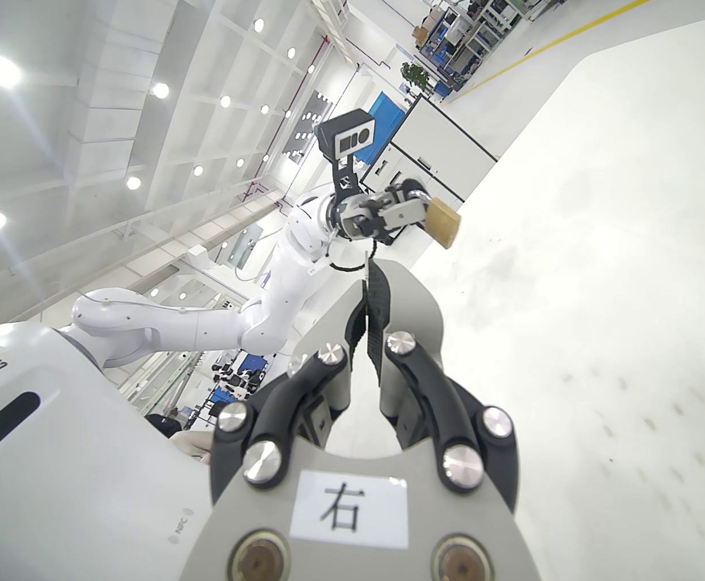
Give me the direct distance from the spot at (x=126, y=159) to the spot at (x=491, y=29). In meters, please. Answer: approximately 5.76m
Which lies at the greater depth: the spot at (x=224, y=510) or the spot at (x=546, y=239)? Answer: the spot at (x=546, y=239)
At what distance from the camera does the spot at (x=87, y=175) appear in meters? Answer: approximately 2.59m
Can you tell how far the spot at (x=491, y=29) is from the camera in meters? Answer: approximately 3.97m
distance from camera to the spot at (x=126, y=159) in meters? Answer: approximately 2.90m
